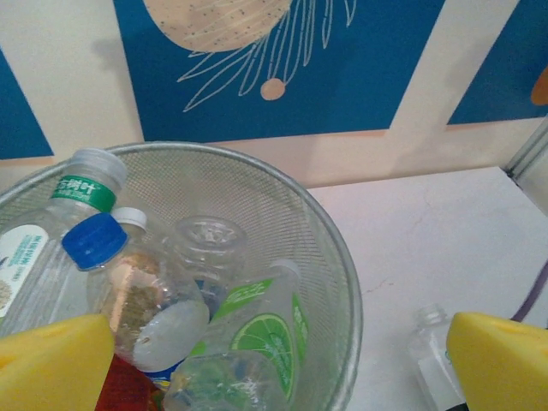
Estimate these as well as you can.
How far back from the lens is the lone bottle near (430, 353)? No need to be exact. 43 cm.
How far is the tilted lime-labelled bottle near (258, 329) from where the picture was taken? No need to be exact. 20 cm.
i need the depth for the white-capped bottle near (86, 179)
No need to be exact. 22 cm.
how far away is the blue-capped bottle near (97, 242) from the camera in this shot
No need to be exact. 17 cm.
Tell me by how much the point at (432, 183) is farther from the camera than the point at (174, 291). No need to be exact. 52 cm.
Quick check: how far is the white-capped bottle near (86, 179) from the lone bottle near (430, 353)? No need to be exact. 44 cm.
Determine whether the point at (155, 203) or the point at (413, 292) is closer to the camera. The point at (155, 203).
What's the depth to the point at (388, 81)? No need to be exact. 53 cm.
